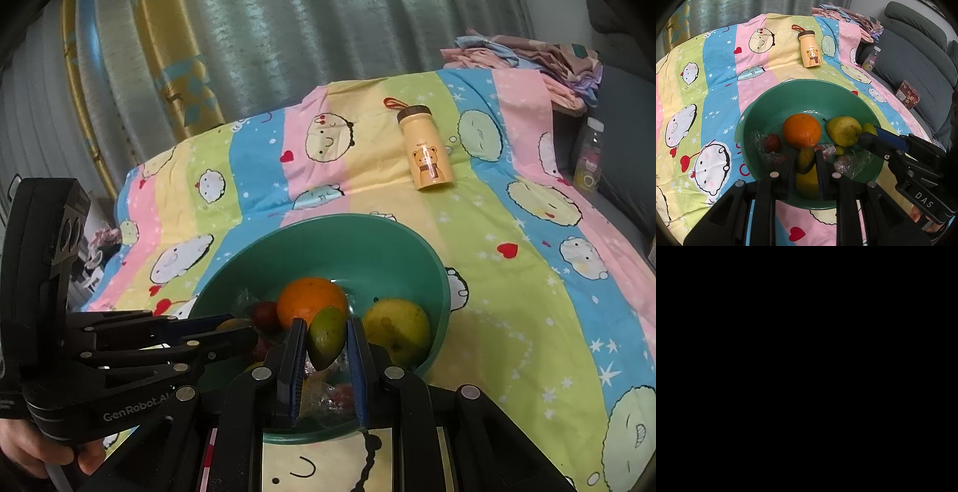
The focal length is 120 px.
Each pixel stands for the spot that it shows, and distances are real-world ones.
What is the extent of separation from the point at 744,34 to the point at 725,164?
38.7 centimetres

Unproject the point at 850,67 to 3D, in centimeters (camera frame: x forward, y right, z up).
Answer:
(49.0, 21.0, 27.1)

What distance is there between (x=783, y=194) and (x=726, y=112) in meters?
0.254

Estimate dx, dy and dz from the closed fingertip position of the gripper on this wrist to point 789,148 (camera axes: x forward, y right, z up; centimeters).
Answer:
(6.8, -3.2, -0.9)

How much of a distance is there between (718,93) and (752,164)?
29.4cm

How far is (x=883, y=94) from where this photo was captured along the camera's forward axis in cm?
39.9

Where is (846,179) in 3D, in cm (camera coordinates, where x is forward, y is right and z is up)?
(7.1, 2.7, -3.9)

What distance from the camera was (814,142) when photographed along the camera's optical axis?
0.178 metres

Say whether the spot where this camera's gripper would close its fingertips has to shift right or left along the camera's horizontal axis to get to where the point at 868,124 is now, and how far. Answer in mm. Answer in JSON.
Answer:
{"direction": "right", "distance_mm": 76}

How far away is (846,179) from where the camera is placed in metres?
0.072

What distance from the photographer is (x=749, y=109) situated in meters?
0.151

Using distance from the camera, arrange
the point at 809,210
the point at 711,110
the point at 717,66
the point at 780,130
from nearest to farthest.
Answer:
the point at 809,210
the point at 780,130
the point at 711,110
the point at 717,66

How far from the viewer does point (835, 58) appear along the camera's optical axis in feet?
1.591

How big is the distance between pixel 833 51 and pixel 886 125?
407 millimetres

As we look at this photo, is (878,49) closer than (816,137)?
No

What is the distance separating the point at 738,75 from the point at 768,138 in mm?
294

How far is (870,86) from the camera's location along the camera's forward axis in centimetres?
41.4

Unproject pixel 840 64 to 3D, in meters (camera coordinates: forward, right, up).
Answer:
(0.473, 0.152, 0.272)

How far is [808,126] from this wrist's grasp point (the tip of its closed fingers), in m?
0.057

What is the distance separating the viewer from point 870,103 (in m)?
0.319

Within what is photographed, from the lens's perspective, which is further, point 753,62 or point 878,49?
point 878,49

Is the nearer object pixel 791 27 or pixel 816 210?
pixel 816 210

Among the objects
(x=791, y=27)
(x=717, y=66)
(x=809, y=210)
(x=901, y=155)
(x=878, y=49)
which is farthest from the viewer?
(x=878, y=49)

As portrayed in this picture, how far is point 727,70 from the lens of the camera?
0.290 m

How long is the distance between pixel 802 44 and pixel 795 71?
0.351 feet

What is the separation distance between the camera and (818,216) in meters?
0.137

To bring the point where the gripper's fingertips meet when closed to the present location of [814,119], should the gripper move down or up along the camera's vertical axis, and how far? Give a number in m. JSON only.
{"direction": "up", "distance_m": 0.041}
